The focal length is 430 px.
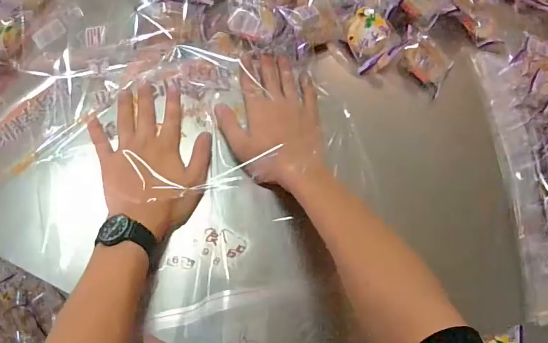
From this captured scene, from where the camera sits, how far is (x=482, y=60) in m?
0.602

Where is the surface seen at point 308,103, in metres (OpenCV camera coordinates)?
(0.041, -0.078, 0.492)

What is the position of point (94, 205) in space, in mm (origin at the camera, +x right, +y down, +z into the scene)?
(-179, 30, 404)

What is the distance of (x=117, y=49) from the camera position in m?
0.466

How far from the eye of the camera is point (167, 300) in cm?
40.6

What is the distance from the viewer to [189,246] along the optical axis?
16.57 inches

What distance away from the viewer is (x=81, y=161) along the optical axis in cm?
42.1

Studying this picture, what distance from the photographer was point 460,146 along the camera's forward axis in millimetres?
513

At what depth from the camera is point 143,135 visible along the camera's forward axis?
17.23 inches

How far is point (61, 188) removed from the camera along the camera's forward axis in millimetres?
410

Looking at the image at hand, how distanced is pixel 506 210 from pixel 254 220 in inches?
12.82

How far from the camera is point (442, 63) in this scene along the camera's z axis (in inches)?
20.99

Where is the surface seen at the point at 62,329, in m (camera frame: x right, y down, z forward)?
(-0.152, 0.112, 0.269)
